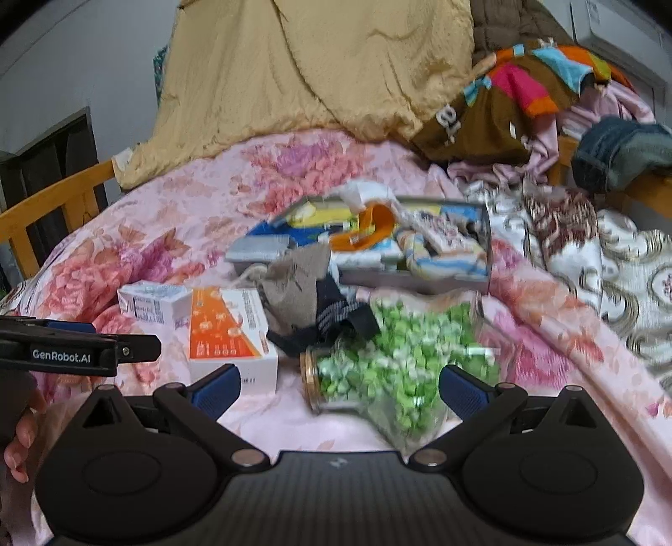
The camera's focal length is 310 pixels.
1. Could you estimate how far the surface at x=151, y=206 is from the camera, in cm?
52.9
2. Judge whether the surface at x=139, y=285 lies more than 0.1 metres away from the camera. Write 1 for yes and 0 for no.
1
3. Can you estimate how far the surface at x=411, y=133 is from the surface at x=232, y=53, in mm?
716
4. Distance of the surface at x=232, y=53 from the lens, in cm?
80.9
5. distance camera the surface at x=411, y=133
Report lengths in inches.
27.7
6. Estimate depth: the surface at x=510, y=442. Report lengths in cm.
5.5
